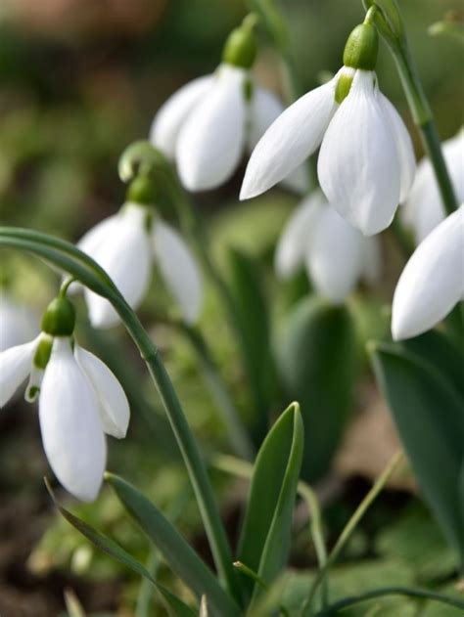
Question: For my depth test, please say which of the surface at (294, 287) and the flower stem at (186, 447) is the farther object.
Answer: the surface at (294, 287)

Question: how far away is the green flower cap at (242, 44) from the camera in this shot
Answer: about 28.6 centimeters

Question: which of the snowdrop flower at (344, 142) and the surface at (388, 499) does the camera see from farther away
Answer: the surface at (388, 499)

